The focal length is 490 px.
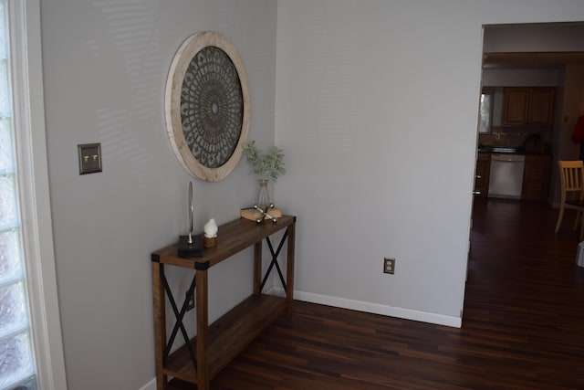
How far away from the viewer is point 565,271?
464 cm

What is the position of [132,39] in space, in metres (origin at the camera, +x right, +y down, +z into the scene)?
(-0.69, -0.68, 2.12)

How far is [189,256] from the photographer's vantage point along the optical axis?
7.45ft

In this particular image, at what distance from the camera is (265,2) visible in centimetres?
333

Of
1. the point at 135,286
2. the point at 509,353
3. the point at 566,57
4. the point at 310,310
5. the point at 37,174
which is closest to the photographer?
the point at 37,174

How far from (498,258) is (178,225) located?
3717 millimetres

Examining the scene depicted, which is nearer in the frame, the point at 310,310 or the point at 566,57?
the point at 310,310

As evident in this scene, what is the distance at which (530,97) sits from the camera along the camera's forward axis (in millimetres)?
8875

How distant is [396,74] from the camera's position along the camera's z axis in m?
3.27

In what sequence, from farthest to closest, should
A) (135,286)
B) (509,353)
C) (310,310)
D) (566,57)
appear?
(566,57) → (310,310) → (509,353) → (135,286)

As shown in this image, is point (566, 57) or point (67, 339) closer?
point (67, 339)

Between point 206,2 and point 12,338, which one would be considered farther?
point 206,2

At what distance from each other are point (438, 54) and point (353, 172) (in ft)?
3.17

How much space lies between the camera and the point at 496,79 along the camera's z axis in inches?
361

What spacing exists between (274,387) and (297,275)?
127cm

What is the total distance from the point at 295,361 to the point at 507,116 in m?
7.81

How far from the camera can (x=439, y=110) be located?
3.21m

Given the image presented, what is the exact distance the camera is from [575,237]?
5988mm

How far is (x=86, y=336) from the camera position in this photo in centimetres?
200

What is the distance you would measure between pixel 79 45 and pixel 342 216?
2217 millimetres

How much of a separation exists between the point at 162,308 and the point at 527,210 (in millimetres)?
7041

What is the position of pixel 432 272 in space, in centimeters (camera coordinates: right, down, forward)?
(99, 54, 340)

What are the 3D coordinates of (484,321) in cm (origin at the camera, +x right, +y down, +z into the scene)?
(137, 90, 346)
